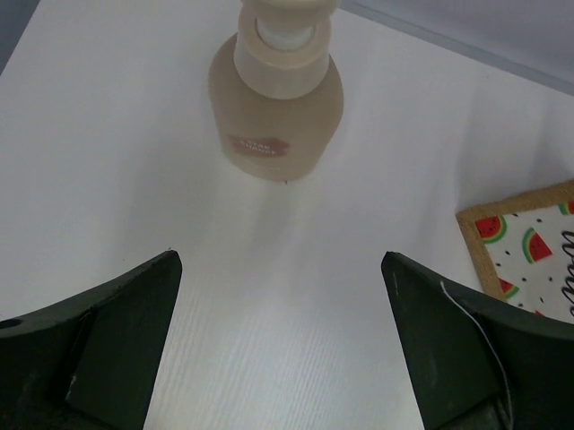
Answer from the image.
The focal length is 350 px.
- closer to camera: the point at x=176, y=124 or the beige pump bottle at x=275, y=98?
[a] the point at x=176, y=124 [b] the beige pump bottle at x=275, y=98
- [b] the beige pump bottle at x=275, y=98
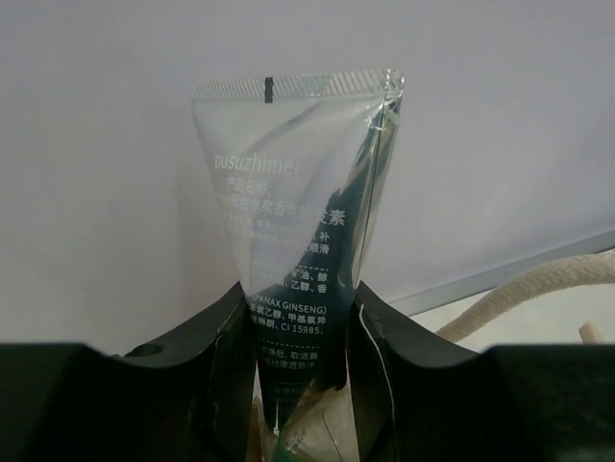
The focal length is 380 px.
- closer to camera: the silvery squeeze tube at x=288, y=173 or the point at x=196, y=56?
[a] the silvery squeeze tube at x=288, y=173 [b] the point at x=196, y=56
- [a] the silvery squeeze tube at x=288, y=173
